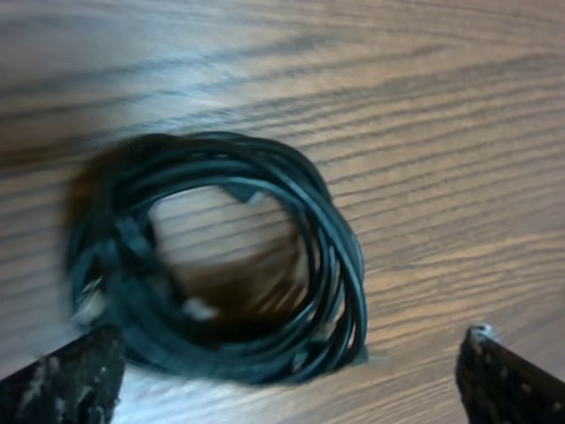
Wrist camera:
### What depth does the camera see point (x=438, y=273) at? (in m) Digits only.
0.23

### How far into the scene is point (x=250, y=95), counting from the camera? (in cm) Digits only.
16

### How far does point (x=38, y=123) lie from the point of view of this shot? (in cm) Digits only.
13

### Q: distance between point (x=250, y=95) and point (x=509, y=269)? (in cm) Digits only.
22

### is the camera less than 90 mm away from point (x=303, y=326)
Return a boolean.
false

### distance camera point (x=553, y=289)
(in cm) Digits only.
29

